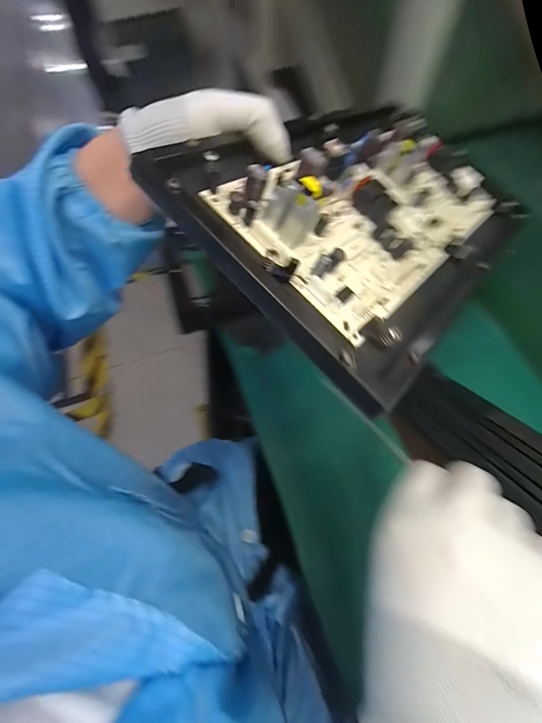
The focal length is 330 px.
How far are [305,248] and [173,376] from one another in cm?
116.9

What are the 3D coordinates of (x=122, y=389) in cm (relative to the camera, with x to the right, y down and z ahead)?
(-58.8, 11.1, 130.7)

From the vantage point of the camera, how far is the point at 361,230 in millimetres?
233

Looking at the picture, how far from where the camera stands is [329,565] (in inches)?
12.73

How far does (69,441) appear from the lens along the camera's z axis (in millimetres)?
252

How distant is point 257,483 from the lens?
0.54m

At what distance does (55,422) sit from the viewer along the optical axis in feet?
0.80

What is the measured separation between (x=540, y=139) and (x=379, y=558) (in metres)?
0.80

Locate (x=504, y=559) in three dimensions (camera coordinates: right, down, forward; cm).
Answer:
(10.5, 8.9, 14.8)

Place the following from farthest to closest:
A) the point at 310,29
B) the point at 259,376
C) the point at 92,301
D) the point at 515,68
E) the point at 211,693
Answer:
the point at 310,29 > the point at 515,68 > the point at 259,376 > the point at 92,301 > the point at 211,693

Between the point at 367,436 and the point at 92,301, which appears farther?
the point at 367,436

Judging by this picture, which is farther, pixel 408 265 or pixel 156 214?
pixel 156 214

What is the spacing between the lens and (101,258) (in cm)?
27.4

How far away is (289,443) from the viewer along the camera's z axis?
373 mm

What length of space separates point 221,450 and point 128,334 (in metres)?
0.88

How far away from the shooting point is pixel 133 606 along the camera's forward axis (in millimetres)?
173

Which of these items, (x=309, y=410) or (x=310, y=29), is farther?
(x=310, y=29)

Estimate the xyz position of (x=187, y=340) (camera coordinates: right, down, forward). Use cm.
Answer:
(-32.6, -8.4, 127.9)

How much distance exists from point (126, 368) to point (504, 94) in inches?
52.07

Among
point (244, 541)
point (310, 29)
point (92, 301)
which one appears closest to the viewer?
point (92, 301)

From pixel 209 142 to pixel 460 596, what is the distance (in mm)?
280

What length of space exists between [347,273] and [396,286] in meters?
0.04

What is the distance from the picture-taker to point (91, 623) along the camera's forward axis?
15.7cm
